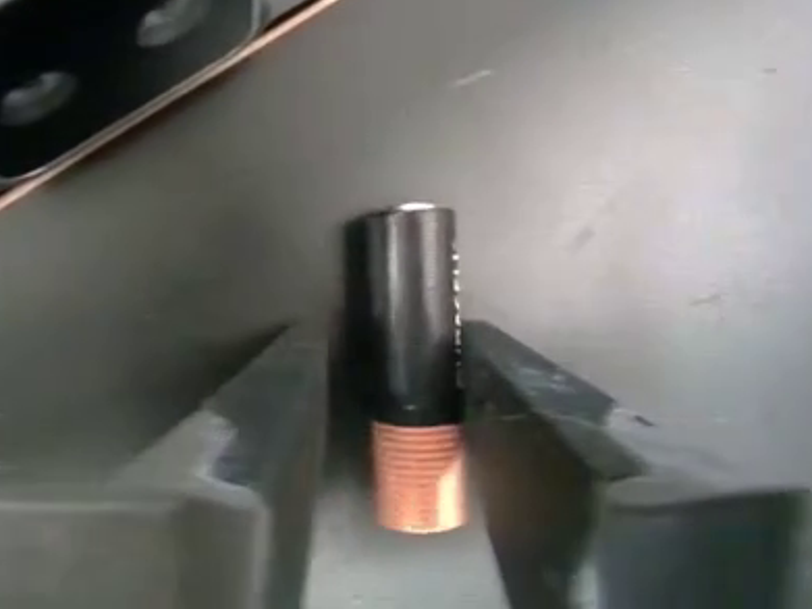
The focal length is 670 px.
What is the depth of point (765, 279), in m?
0.12
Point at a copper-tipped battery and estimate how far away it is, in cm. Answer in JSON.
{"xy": [410, 327], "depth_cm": 9.8}
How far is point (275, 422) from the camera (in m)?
0.07
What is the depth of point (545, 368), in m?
0.08
